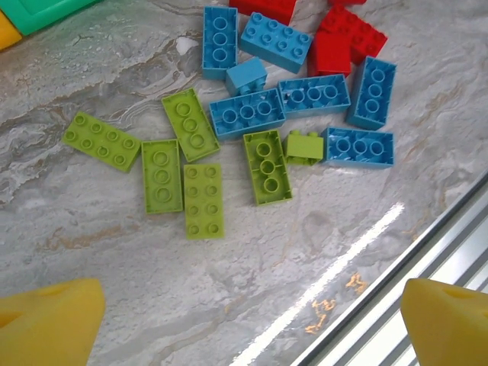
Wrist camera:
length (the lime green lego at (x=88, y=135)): 0.065 m
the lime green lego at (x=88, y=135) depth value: 0.262 m
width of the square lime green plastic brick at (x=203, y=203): 0.031 m
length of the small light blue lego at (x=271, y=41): 0.062 m
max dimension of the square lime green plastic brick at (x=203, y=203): 0.063 m
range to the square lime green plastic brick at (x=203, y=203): 0.254 m
